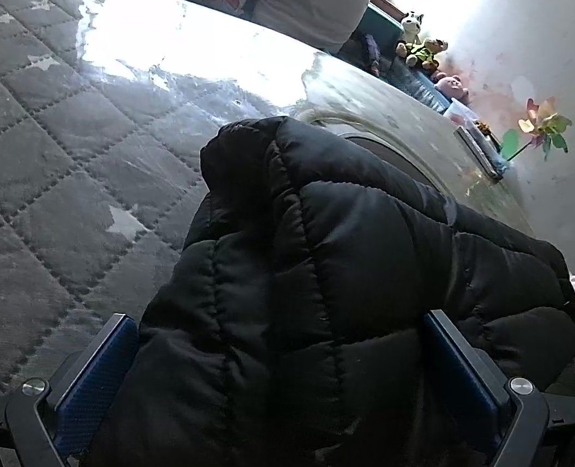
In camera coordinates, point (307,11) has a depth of 1565 millimeters.
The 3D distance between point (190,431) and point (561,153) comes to 2098 millimeters.
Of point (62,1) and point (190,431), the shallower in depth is point (190,431).
